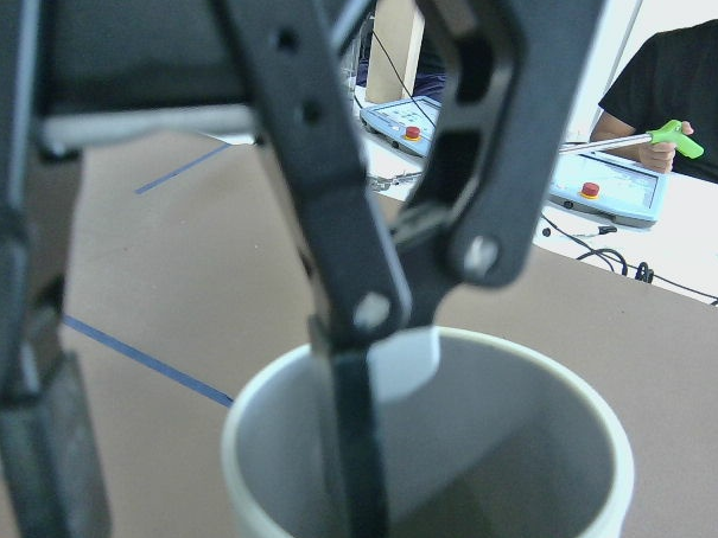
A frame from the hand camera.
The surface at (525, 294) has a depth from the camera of 24.1 inches.
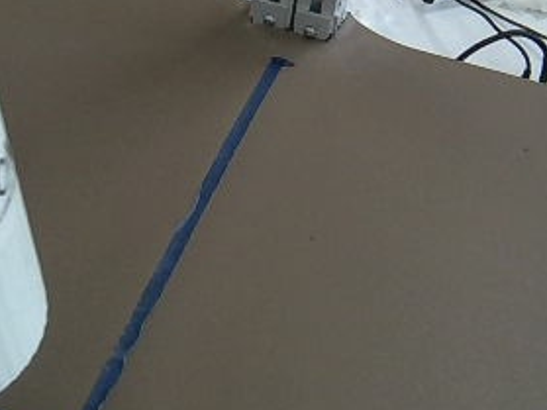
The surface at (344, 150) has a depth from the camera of 24.5 inches.
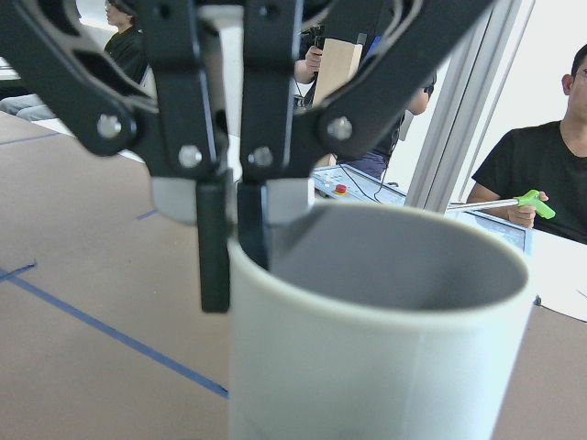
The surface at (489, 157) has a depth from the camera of 58.8 inches.
